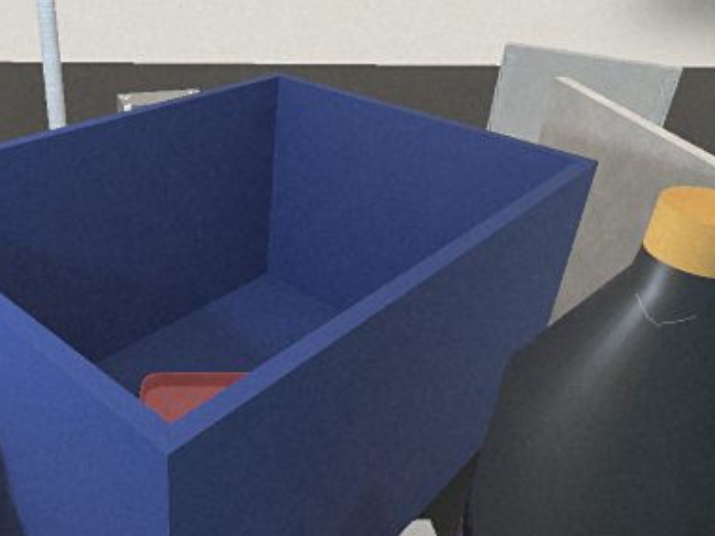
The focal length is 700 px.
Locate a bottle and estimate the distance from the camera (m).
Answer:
[599, 520], 0.238 m

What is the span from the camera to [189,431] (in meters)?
0.240

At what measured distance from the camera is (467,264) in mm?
392

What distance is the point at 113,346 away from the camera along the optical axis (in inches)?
23.58

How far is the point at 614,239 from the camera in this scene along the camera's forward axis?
997mm

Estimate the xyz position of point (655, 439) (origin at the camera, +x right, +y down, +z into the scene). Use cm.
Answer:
(8.7, 5.1, 22.9)

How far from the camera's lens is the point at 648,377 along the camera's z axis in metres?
0.230

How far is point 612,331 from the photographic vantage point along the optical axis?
0.237m

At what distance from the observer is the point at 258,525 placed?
1.005 ft

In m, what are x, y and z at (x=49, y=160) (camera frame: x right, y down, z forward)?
(-0.222, -0.077, 0.471)

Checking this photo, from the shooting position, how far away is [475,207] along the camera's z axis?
0.582m
